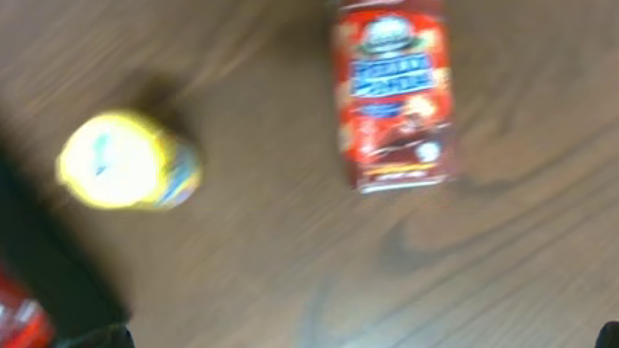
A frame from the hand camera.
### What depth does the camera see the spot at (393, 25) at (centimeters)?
33.1 centimetres

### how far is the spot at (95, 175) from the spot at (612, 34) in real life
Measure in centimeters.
38.4 centimetres

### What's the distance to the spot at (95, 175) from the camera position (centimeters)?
30.2 centimetres

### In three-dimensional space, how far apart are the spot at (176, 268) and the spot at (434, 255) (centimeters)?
20.2 centimetres

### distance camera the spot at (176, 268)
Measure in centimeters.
38.3 centimetres

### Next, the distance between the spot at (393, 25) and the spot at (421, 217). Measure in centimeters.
14.3 centimetres

